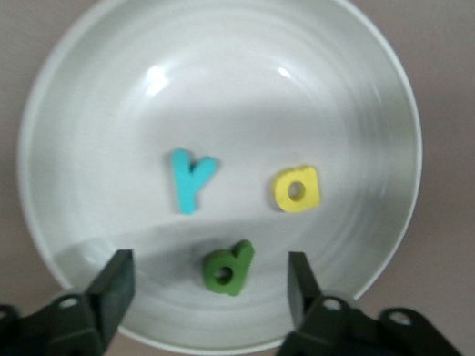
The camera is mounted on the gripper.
Q1. What's the distance to the beige plate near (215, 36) from the camera position?
A1. 17.8 cm

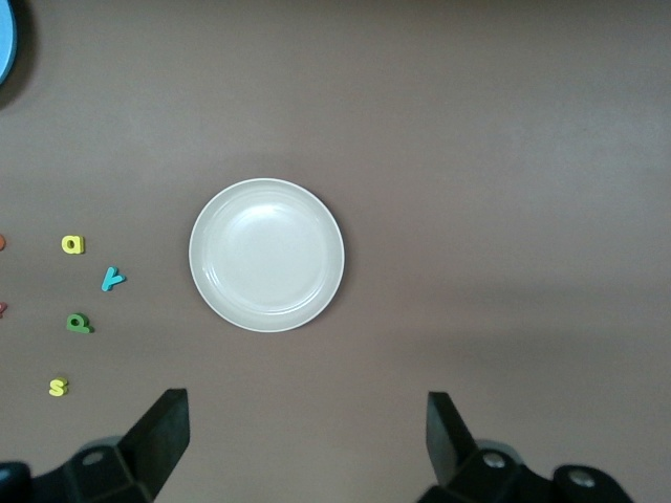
Q2. What's the distance to the beige plate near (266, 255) from the camera position?
A2. 53.3 cm

